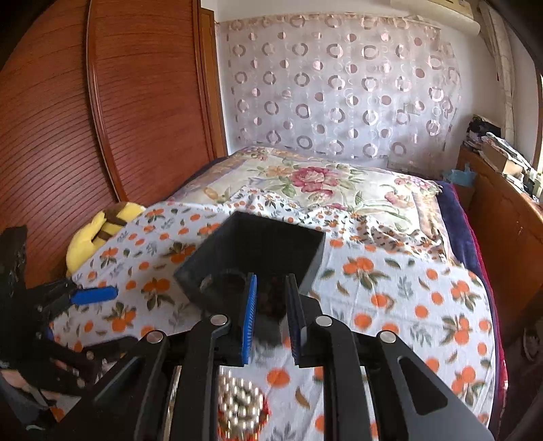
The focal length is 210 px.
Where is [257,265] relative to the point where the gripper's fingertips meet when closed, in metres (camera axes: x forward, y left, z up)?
(0.145, 0.018, -0.012)

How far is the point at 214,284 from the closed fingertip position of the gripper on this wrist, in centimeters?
13.8

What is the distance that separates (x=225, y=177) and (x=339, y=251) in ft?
2.891

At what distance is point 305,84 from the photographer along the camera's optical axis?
1.581 metres

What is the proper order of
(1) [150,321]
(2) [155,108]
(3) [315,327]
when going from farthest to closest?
(2) [155,108] > (1) [150,321] > (3) [315,327]

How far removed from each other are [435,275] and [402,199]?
799 mm

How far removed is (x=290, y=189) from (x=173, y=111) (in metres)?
0.771

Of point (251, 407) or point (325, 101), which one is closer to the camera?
point (251, 407)

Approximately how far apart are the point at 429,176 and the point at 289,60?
67.58 inches

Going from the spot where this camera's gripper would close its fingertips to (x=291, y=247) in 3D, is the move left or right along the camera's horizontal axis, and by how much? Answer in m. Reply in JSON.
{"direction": "right", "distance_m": 0.025}

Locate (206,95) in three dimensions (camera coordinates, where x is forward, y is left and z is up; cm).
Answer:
(107.2, 40.3, 83.8)

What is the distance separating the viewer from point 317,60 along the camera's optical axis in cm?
138.9

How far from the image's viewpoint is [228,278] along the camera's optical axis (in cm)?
25.0

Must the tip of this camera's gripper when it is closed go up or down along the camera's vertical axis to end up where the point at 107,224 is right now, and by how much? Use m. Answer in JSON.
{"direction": "up", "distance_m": 0.051}

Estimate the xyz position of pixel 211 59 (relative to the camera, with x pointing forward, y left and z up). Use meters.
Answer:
(1.535, 0.595, 1.707)

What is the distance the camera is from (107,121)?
1.893 ft

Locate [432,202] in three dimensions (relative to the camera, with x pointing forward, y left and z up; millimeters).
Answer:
(861, -861, 143)

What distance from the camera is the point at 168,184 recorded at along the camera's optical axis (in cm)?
103.4

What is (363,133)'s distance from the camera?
5.442ft

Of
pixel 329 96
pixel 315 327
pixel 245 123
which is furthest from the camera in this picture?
pixel 245 123

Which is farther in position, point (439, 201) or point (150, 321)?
point (439, 201)

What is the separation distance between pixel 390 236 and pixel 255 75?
1955 mm

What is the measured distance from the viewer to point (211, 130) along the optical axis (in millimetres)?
1241

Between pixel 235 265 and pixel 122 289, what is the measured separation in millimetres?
184

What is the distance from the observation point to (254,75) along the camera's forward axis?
1.675 m

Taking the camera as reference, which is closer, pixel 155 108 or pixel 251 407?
pixel 251 407

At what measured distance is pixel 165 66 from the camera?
73.3 centimetres
